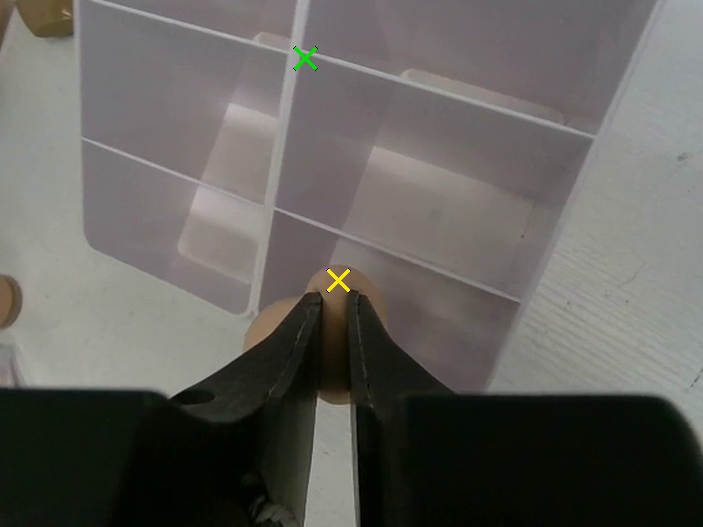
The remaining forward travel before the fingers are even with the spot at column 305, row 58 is 7 cm.
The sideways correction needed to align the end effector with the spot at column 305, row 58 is 1 cm to the left.
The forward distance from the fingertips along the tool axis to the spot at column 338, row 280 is 1 cm.
